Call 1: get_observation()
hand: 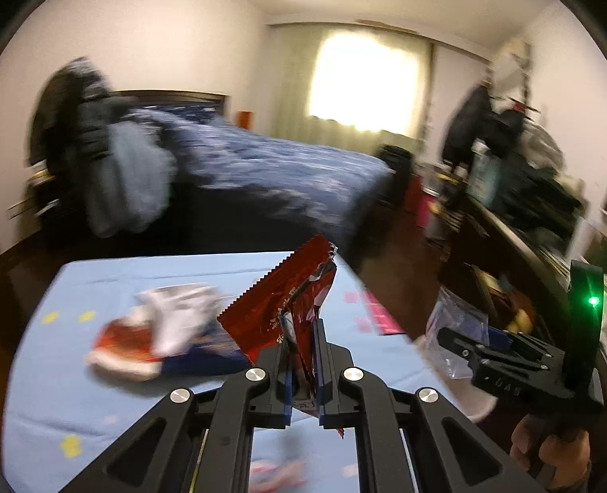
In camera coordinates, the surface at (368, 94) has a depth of 2.70 meters.
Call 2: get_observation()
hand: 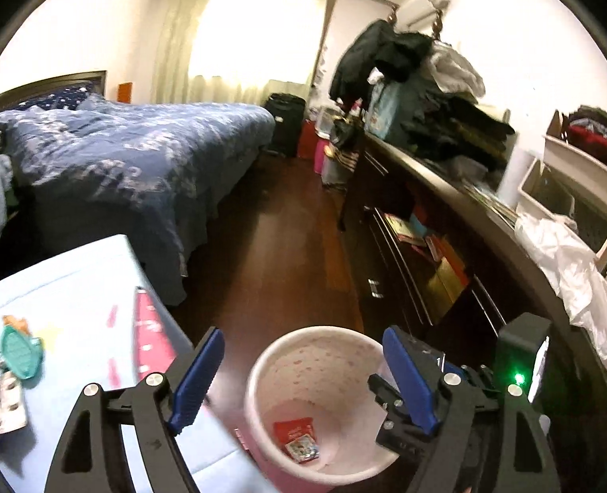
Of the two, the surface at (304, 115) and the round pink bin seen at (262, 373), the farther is the surface at (304, 115).
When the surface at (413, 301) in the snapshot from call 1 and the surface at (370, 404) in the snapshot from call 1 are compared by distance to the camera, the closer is the surface at (370, 404) in the snapshot from call 1.
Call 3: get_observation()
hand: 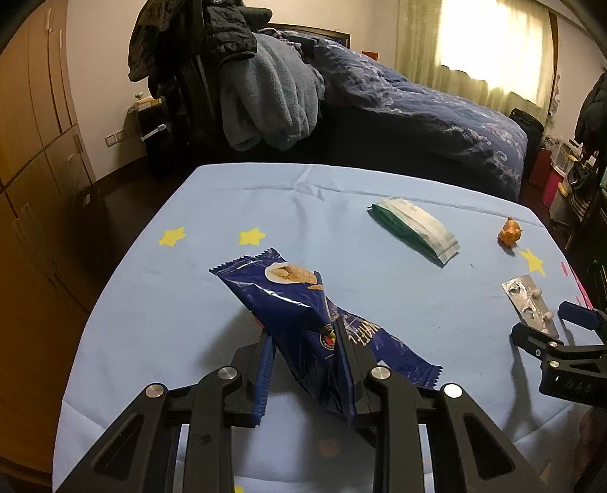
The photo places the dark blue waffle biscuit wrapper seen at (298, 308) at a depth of 0.10 meters.
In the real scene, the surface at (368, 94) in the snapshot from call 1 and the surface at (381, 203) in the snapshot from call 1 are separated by 1.49 meters, point to point.
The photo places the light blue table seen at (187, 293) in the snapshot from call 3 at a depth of 0.16 meters.
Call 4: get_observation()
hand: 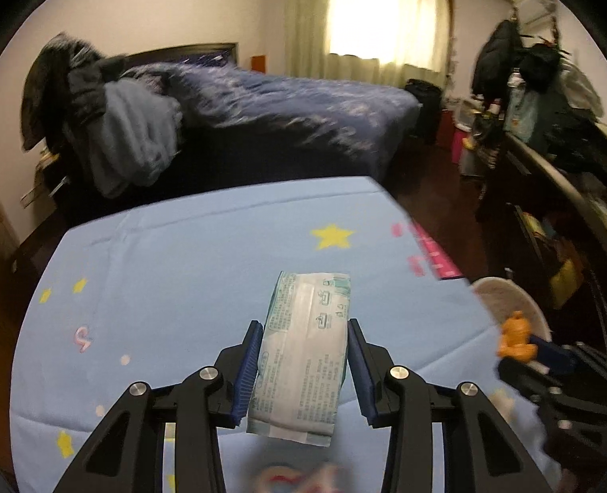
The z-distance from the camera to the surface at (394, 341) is 0.18 meters.
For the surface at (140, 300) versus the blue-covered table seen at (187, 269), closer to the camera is the surface at (140, 300).
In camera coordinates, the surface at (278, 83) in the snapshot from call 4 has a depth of 0.91 meters.
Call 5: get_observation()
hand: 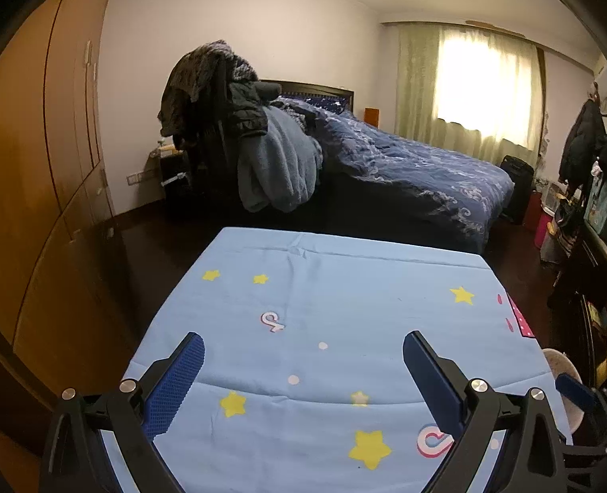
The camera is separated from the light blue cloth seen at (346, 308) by 0.31 meters.
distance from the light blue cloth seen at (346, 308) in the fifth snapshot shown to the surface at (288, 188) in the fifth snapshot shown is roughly 0.49 meters
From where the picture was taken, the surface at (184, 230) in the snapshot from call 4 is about 0.29 meters away.
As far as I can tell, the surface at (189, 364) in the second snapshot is 0.08 meters from the camera.
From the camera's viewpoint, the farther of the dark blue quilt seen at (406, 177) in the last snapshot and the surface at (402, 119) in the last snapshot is the surface at (402, 119) in the last snapshot.
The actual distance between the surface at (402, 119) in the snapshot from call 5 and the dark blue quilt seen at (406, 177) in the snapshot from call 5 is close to 3.00 meters.
